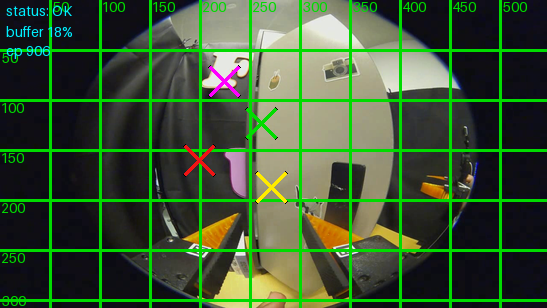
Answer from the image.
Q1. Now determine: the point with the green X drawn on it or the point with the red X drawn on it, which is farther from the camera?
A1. The point with the red X drawn on it

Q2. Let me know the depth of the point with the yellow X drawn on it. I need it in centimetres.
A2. 24.7 cm

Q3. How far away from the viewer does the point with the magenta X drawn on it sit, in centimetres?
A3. 53.9 cm

